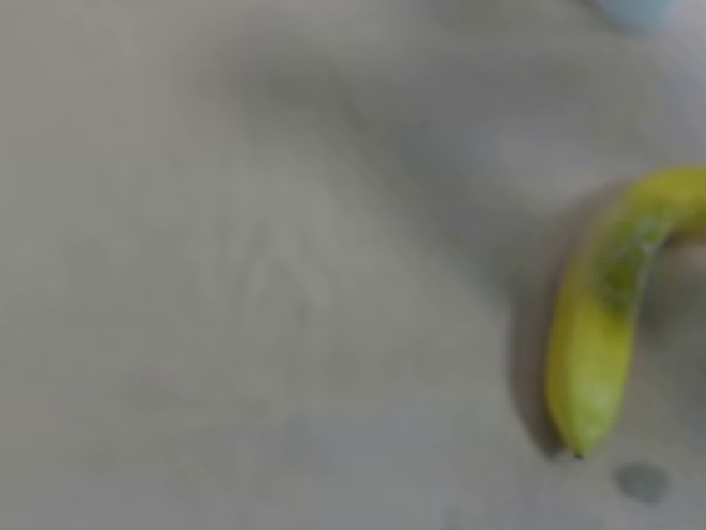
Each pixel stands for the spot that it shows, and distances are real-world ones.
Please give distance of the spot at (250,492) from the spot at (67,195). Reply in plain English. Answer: Roughly 153 millimetres.
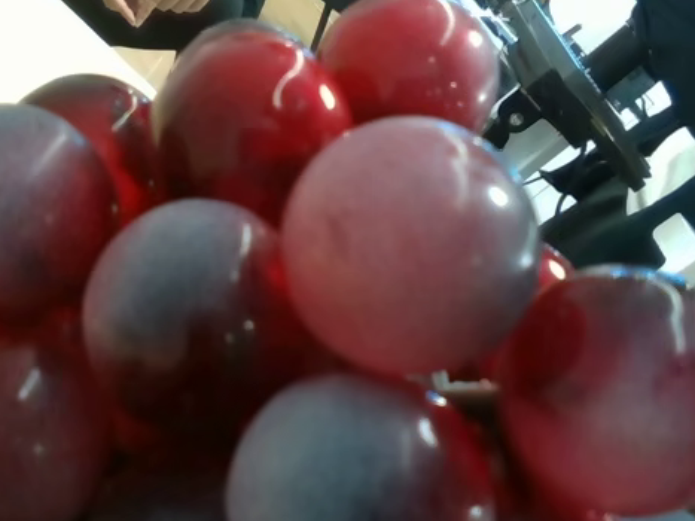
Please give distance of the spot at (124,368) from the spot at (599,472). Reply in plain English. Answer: Roughly 41 millimetres.
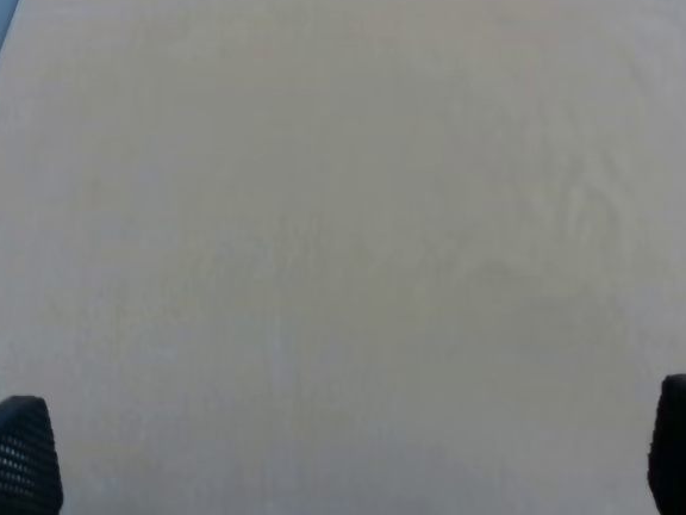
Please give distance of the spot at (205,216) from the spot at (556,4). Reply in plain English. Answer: Roughly 304 millimetres.
